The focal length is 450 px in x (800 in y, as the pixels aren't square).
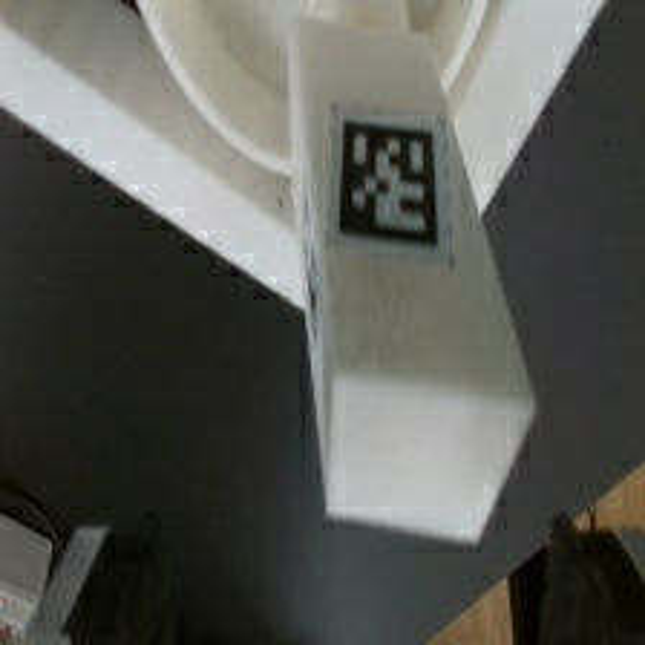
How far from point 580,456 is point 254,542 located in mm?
223

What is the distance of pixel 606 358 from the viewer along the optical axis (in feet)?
0.718

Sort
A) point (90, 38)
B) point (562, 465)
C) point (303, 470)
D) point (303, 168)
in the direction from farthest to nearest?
1. point (303, 470)
2. point (562, 465)
3. point (90, 38)
4. point (303, 168)

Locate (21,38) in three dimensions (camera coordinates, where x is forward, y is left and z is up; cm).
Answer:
(14.8, 10.0, 5.1)

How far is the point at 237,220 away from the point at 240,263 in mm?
13

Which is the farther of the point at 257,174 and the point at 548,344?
the point at 548,344

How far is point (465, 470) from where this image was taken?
3.63 inches

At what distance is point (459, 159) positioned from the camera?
10.6 cm

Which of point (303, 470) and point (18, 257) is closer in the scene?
point (18, 257)

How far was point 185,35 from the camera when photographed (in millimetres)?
145

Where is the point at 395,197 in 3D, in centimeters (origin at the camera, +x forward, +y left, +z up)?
(10.1, -1.5, 1.5)

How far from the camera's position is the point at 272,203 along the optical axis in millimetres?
169

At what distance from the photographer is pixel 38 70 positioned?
153mm

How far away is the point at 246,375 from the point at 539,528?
0.631 ft

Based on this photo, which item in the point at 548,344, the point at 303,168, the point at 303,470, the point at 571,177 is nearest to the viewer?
the point at 303,168

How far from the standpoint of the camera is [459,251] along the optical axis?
95 mm

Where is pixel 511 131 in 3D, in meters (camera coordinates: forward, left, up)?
(0.139, -0.056, 0.032)

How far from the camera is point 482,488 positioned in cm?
9.4

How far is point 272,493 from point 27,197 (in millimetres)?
173

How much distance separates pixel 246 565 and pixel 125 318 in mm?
168

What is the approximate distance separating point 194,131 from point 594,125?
0.480 feet

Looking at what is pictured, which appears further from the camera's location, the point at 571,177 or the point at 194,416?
the point at 194,416

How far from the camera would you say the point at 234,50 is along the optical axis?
0.158m
